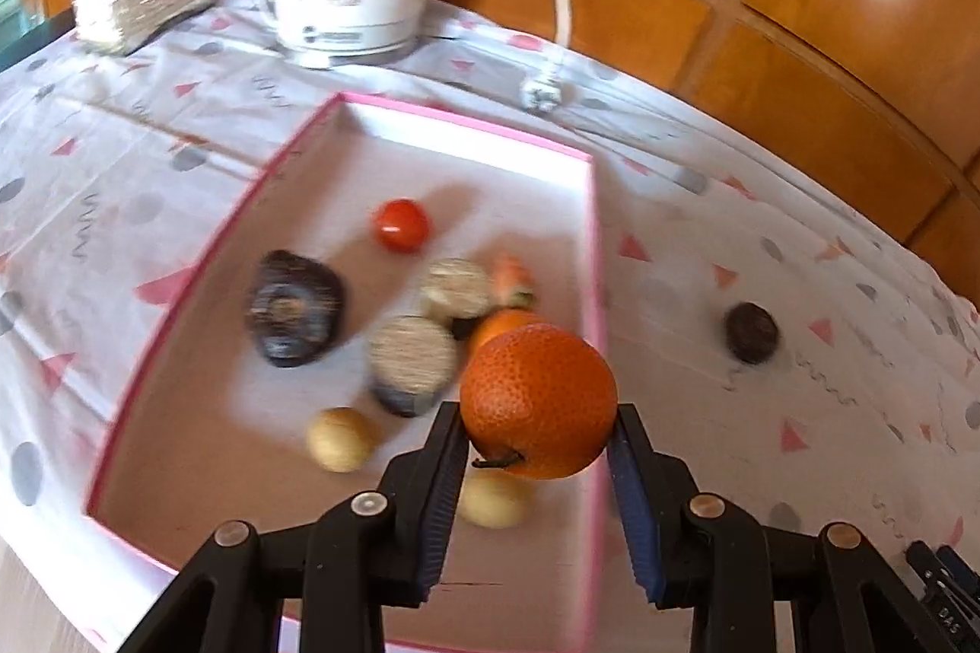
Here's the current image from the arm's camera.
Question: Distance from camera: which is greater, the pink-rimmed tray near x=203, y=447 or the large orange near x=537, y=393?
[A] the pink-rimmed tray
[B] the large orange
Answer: A

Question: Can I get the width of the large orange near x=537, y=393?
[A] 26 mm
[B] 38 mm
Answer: B

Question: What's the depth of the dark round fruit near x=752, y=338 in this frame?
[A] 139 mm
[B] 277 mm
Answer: B

